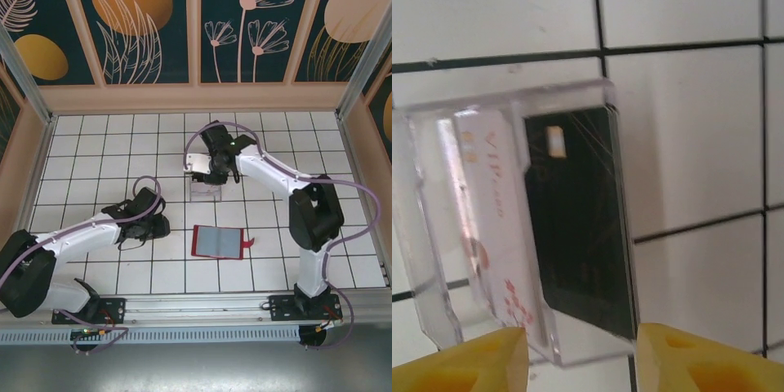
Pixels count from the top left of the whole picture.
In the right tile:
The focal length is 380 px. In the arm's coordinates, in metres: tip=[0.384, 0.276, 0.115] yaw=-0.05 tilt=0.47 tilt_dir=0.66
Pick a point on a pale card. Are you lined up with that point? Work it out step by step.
Pale card: pixel (498, 229)
Spot straight below the gripper: (531, 278)
Gap right in the image ≈ -0.010 m
Gap up in the image ≈ 0.016 m
Image right, in the arm's axes = (cos(yaw), sin(yaw)) = (cos(-0.05), sin(-0.05)) = (0.999, -0.050)
Image up, in the arm's axes = (-sin(yaw), cos(yaw)) = (0.050, 0.999)
Move = gap right × image right + gap up × image up = -0.010 × (0.999, -0.050) + 0.016 × (0.050, 0.999) = (-0.009, 0.016) m
Target = tip + move = (0.384, 0.276) + (-0.009, 0.016) = (0.375, 0.292) m
Distance to move = √((-0.009)² + 0.016²) = 0.018 m
Lined up (within 0.02 m)? 0.018 < 0.02, so yes
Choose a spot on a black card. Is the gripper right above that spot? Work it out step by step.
Black card: pixel (579, 229)
Spot straight below the gripper: (531, 278)
Gap right in the image ≈ 0.019 m
Gap up in the image ≈ 0.015 m
Image right, in the arm's axes = (cos(yaw), sin(yaw)) = (cos(-0.05), sin(-0.05)) = (0.999, -0.050)
Image up, in the arm's axes = (-sin(yaw), cos(yaw)) = (0.050, 0.999)
Move = gap right × image right + gap up × image up = 0.019 × (0.999, -0.050) + 0.015 × (0.050, 0.999) = (0.020, 0.014) m
Target = tip + move = (0.384, 0.276) + (0.020, 0.014) = (0.404, 0.290) m
Distance to move = √(0.020² + 0.014²) = 0.024 m
Lined up (within 0.02 m)? 0.024 ≥ 0.02, so no
